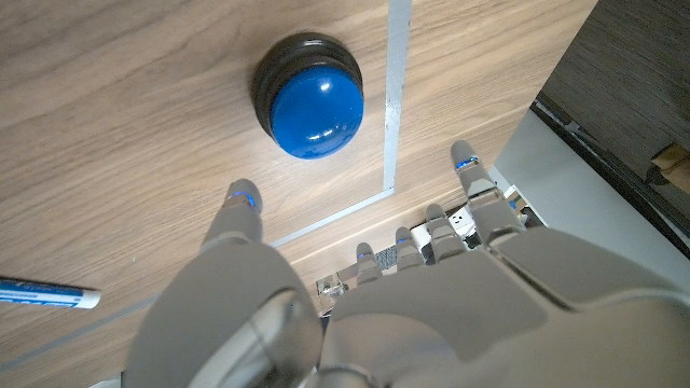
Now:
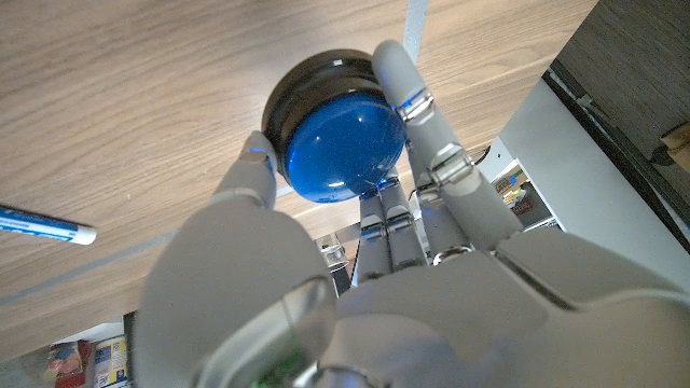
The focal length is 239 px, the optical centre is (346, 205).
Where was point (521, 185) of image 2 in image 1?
[521, 210]
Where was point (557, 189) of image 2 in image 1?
[558, 212]
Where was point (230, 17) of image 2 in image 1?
[230, 108]
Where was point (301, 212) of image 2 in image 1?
[303, 257]
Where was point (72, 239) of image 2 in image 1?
[77, 305]
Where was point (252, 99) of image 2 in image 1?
[251, 167]
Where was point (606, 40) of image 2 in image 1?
[584, 72]
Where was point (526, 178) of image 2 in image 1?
[525, 203]
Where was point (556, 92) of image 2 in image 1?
[544, 120]
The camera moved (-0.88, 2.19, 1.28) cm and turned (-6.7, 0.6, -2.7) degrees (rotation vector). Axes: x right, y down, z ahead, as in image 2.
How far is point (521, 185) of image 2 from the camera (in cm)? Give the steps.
Match in image 1: (521, 210)
Lens distortion: small
Without the rotation = (521, 210) rotated by (6.7, -0.6, 2.7) degrees = (518, 190)
Parallax in y = 190 - 185 = 5 px, too small to triangulate
Estimated depth ~ 155.1 cm
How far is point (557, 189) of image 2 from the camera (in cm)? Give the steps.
Match in image 1: (558, 212)
Lens distortion: small
Without the rotation = (558, 212) rotated by (6.7, -0.6, 2.7) degrees = (554, 194)
Parallax in y = 194 - 189 = 5 px, too small to triangulate
Estimated depth ~ 134.7 cm
